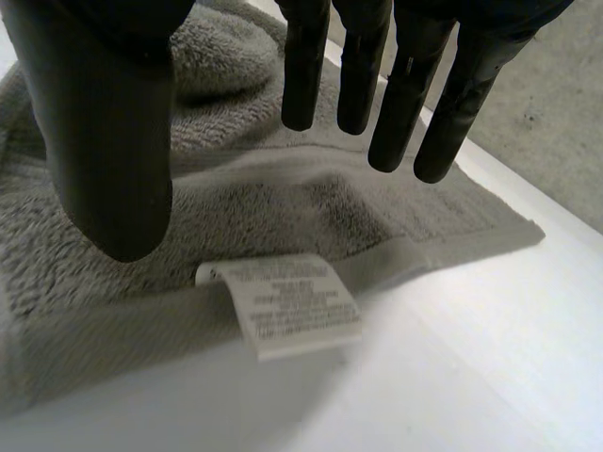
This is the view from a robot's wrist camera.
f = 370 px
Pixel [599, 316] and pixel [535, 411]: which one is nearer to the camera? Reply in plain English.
It's pixel [535, 411].
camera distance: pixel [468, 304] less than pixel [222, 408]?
no
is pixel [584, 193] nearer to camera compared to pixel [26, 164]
no
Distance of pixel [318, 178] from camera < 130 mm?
no
